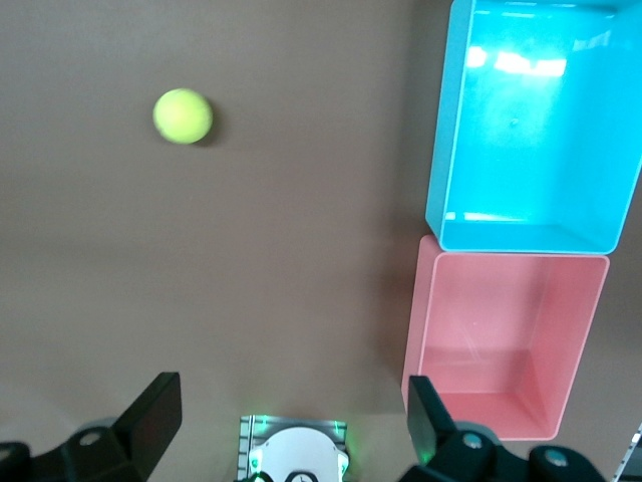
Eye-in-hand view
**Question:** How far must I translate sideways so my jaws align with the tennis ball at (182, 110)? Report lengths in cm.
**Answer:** My estimate is 16.1 cm to the left.

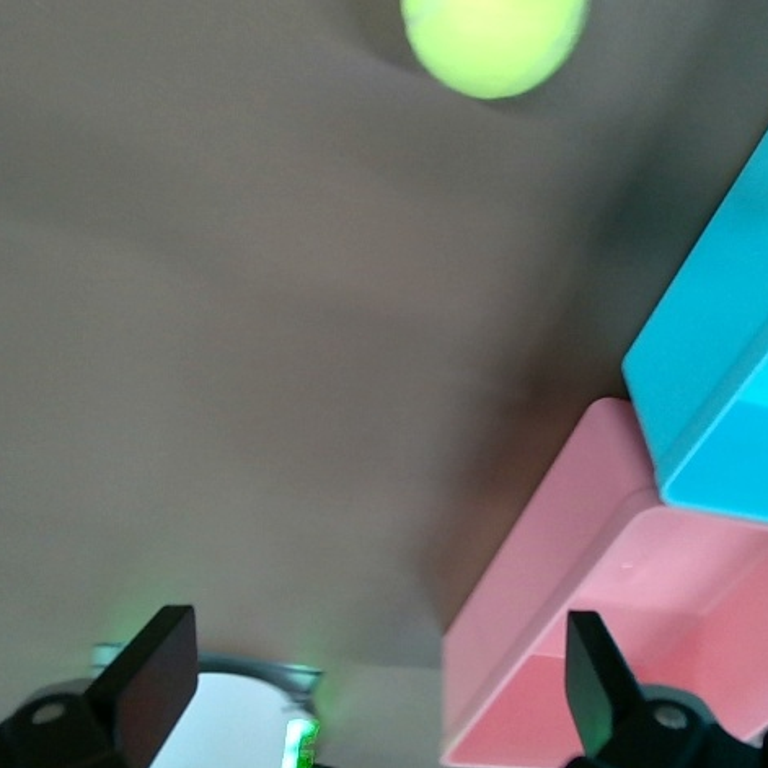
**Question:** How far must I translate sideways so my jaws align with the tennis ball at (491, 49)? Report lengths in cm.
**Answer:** My estimate is 3.4 cm to the right.

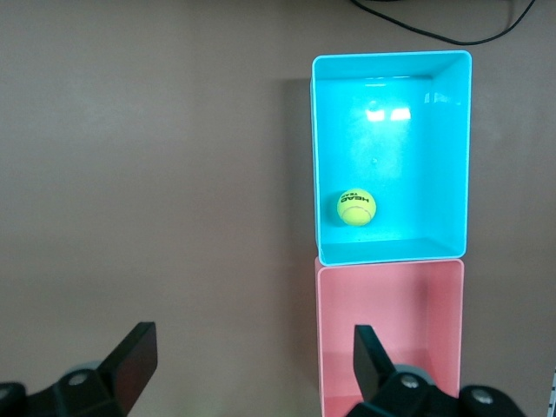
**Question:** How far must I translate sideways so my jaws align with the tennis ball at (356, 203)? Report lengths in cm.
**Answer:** My estimate is 14.4 cm to the right.

